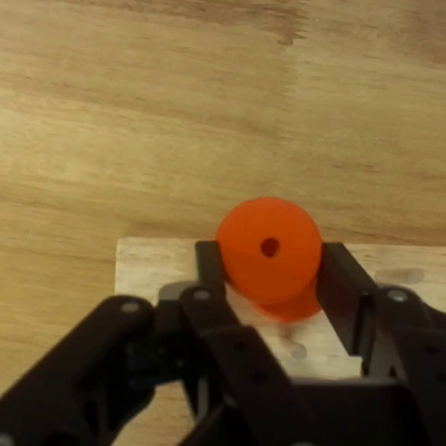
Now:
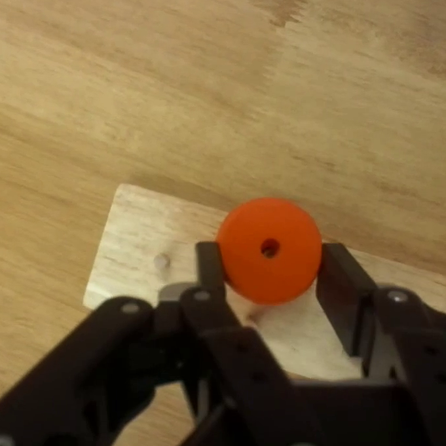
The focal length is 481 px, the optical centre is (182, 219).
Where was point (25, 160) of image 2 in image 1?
[68, 228]
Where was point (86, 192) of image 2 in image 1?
[141, 247]
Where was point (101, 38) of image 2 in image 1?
[116, 89]
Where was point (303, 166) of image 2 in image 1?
[345, 173]
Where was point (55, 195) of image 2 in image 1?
[109, 258]
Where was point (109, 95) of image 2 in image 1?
[139, 144]
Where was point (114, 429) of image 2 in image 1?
on the gripper
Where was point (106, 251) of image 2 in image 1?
hidden
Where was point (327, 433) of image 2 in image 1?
on the gripper
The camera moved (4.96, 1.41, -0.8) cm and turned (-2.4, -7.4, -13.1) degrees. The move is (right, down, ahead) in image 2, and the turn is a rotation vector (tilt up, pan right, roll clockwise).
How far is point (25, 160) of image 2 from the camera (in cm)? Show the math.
Same point in image 1: (68, 228)
Lens distortion: small
Corrected for the turn = (68, 228) rotated by (2.4, 7.4, 13.1) degrees = (135, 189)
Parallax in x = 135 - 25 = 110 px
Pixels from centre = 135 - 182 = -47 px
Depth = (focal length * move right - pixels from centre * move ahead) / parallax = (481 * 4.96 - (-47) * (-0.8)) / 110 = (2385.76 - 37.6) / 110 = 2348.16 / 110 = 21.3 cm
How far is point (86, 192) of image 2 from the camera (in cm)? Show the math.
Same point in image 1: (141, 247)
Lens distortion: small
Corrected for the turn = (141, 247) rotated by (2.4, 7.4, 13.1) degrees = (200, 224)
Parallax in x = 200 - 86 = 114 px
Pixels from centre = 200 - 182 = 18 px
Depth = (focal length * move right - pixels from centre * move ahead) / parallax = (481 * 4.96 - 18 * (-0.8)) / 114 = (2385.76 - (-14.4)) / 114 = 2400.16 / 114 = 21.1 cm
